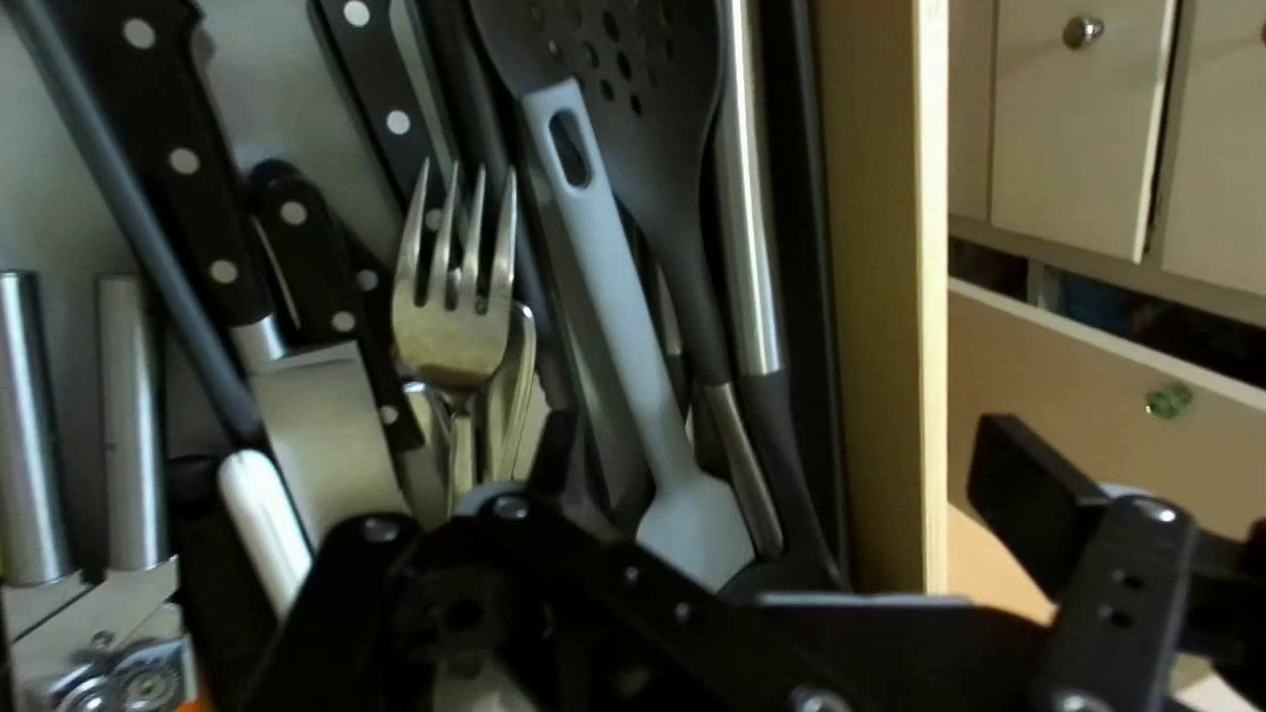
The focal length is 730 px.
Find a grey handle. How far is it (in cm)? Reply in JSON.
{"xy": [556, 115], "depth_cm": 24.0}
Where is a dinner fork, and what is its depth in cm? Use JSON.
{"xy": [450, 329], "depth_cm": 24.7}
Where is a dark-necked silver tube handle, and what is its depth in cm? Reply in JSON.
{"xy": [130, 347], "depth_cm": 23.3}
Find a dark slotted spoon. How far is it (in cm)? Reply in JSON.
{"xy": [635, 47], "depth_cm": 24.0}
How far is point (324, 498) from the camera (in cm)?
26.9
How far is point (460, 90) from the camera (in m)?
0.237
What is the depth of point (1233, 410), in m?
0.598
